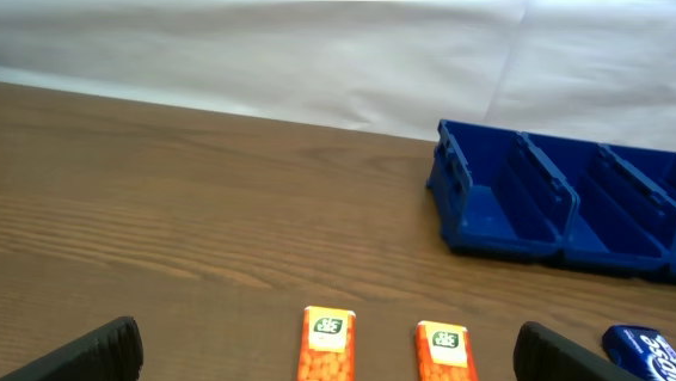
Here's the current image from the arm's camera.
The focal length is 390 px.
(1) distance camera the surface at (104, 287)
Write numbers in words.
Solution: Two hundred ninety-two millimetres
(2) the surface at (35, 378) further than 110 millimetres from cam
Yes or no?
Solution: No
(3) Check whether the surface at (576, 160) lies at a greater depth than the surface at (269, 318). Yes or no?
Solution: Yes
